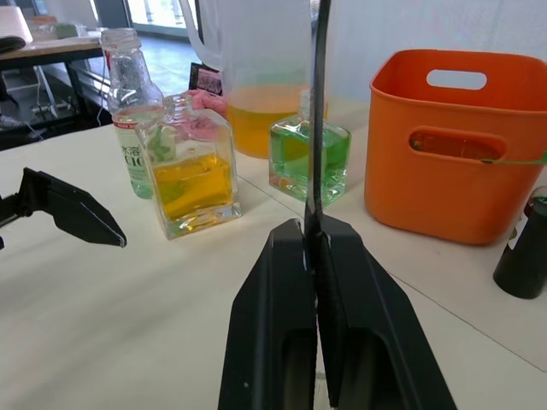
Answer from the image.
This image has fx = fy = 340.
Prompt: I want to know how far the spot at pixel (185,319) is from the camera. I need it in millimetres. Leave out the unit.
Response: 275

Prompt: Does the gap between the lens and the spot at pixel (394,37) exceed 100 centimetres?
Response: No

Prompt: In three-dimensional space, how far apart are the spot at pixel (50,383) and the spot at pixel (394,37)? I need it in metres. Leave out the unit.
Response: 0.870

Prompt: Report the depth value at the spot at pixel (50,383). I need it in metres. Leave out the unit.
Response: 0.230

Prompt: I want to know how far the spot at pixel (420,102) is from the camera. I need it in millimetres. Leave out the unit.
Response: 287

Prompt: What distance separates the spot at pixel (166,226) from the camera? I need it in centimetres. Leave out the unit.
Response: 35.5

